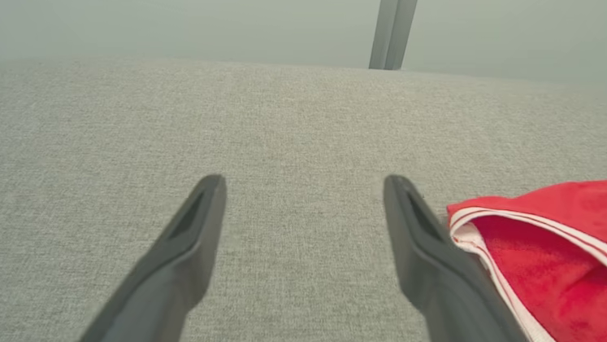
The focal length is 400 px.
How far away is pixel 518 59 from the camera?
0.79 metres

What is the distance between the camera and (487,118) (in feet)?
1.20

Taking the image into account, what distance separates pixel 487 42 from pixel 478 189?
0.61 m

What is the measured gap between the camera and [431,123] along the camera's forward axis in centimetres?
34.8

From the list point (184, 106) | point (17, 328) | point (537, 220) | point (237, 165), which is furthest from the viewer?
point (184, 106)

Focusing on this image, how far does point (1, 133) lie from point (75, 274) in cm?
17.2

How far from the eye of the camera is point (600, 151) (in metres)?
0.33

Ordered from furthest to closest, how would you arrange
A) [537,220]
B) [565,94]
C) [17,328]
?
1. [565,94]
2. [537,220]
3. [17,328]

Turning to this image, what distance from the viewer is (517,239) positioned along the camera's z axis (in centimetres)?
21.6

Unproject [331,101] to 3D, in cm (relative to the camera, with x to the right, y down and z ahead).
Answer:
(2.8, -6.7, 37.1)

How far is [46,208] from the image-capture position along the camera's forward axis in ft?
0.77

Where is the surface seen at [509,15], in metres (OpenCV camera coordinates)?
(0.390, -0.295, 0.737)

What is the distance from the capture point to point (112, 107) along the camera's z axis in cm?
33.6

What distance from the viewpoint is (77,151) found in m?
0.28

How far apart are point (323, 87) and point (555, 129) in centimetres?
21.7

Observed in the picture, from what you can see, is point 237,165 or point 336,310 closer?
point 336,310

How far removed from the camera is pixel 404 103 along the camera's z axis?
376 millimetres

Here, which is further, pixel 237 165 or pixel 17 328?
pixel 237 165

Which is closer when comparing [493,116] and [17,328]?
[17,328]

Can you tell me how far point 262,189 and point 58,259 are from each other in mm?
124

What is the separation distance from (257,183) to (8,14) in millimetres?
732

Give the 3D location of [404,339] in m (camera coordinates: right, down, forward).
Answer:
(0.049, 0.081, 0.190)

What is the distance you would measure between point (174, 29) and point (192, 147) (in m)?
0.52
